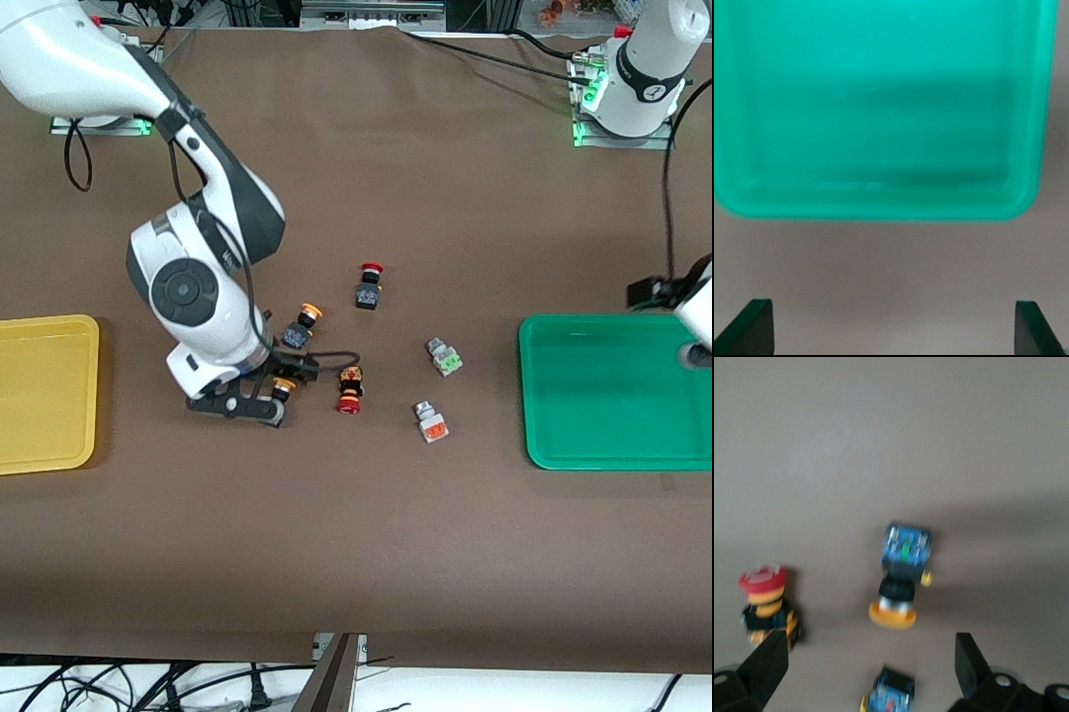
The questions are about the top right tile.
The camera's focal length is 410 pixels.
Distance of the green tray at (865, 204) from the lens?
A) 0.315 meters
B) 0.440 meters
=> B
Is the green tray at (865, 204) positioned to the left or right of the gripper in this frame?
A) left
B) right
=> A
